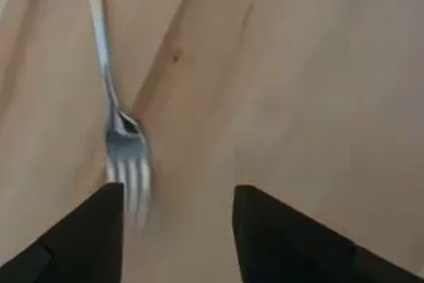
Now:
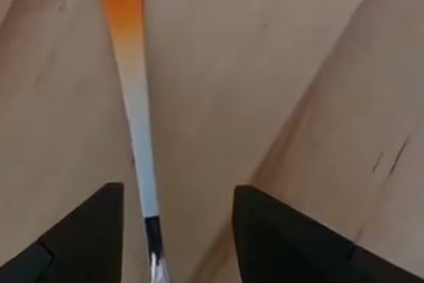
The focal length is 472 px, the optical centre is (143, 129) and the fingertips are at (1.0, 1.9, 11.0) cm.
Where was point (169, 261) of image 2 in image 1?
[121, 93]
